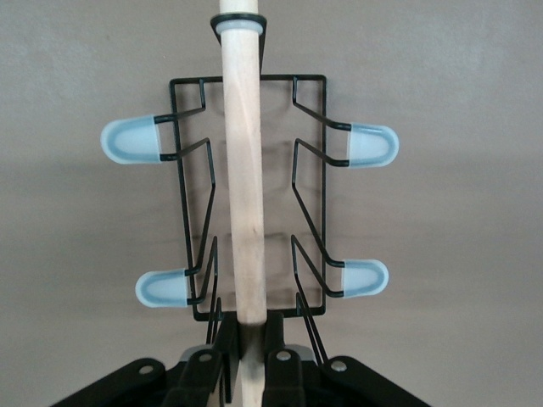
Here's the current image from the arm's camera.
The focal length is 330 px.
Find the distance between pixel [437, 318] and the camera. Give it in mm.
=> About 354mm.
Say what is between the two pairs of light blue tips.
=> A long, pale rod runs between the left and right pairs of light blue tips.
Is pixel [163, 183] at less than 180mm from the camera? (Y/N)
=> N.
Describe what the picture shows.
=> A black wire rack with four light blue tips lies on a plain grey-beige surface, with a pale wooden rod running along its middle and black gripper parts at the bottom edge.
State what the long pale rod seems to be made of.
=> It seems to be made of light-coloured wood.
Along the viewing direction, how far away is pixel [49, 61]? Give it in mm.
=> About 269mm.
